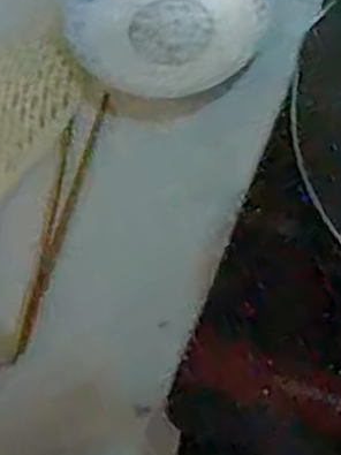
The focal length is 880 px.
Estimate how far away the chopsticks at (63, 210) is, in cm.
71.6
